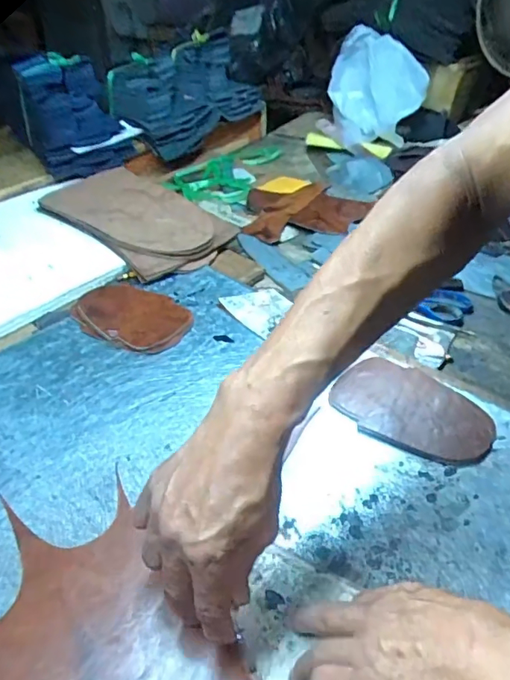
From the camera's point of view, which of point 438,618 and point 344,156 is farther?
point 344,156

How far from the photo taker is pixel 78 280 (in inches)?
28.15

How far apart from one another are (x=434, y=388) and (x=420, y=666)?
31.0 cm

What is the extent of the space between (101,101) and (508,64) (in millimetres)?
872

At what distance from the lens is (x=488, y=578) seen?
1.204 ft

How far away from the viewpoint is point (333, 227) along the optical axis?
0.864 meters

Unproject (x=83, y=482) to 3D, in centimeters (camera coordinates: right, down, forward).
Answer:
(-15.6, 13.0, 44.9)

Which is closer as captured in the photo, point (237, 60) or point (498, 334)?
point (498, 334)

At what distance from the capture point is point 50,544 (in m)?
0.405

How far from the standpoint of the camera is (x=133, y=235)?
0.730 metres

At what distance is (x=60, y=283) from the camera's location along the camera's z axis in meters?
0.704

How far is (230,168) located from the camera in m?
1.060

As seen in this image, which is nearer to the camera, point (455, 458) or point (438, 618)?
point (438, 618)

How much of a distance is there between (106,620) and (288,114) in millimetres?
1325

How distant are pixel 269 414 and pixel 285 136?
1098mm

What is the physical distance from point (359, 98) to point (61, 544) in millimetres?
1083

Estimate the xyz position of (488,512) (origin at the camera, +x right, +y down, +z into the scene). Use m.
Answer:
(0.192, 0.142, 0.408)

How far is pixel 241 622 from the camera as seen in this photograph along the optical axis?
1.161ft

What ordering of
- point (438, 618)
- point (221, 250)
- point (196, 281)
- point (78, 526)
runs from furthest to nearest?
1. point (221, 250)
2. point (196, 281)
3. point (78, 526)
4. point (438, 618)

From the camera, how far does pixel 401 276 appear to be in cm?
32.4

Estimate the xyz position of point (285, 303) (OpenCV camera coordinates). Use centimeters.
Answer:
(4.0, -4.8, 65.1)

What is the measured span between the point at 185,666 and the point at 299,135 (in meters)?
1.177

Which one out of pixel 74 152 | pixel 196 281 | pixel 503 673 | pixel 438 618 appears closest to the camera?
pixel 503 673
